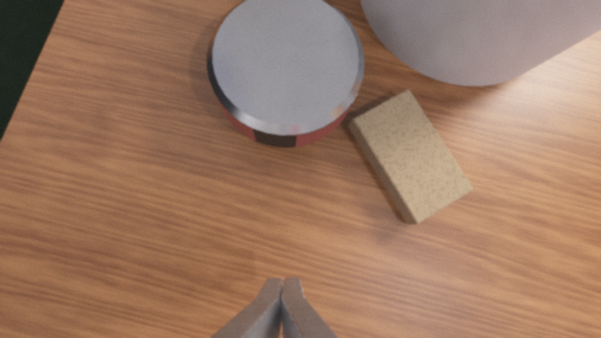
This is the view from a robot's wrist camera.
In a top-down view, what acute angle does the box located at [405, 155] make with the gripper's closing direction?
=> 62 deg
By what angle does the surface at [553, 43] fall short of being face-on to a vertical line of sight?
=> 87 deg
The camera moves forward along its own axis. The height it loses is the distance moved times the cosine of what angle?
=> 11 deg
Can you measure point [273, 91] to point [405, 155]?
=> 0.08 m
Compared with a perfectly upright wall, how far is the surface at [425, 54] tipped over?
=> 3 deg
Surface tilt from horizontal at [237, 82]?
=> 0 deg
